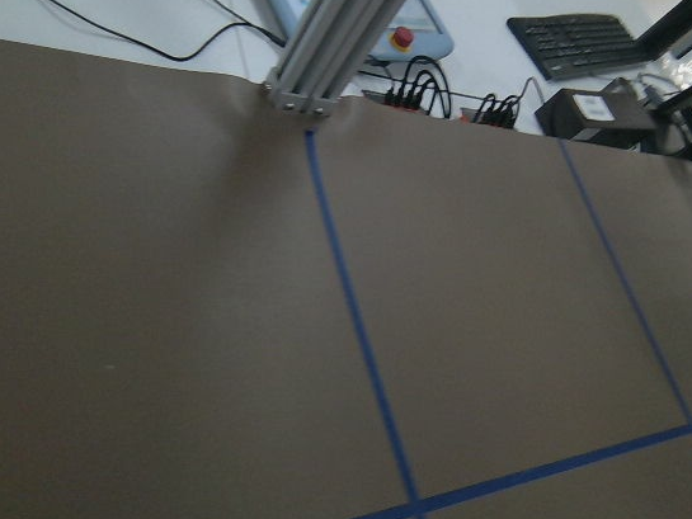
Prompt: Estimate the distance from the camera to point (550, 241). (in mm) No need to be exact. Number only.
Response: 555

Prompt: In this image, which is closer: point (18, 32) or point (622, 418)?
Response: point (622, 418)

Prompt: How much distance separates the camera from point (636, 429)? (in mm) No need to be exact. Number only.
Response: 493

Prompt: If I'm looking through this camera, how far away is point (371, 18)? (in mm) No need to be exact. Number only.
Response: 444

